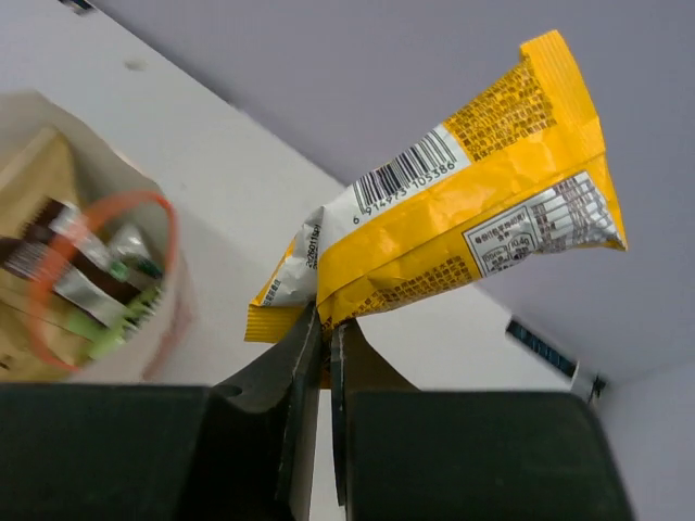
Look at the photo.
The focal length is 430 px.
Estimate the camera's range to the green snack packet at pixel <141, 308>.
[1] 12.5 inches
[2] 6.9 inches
[1]
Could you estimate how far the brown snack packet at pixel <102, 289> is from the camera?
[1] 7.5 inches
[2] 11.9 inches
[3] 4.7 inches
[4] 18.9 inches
[2]
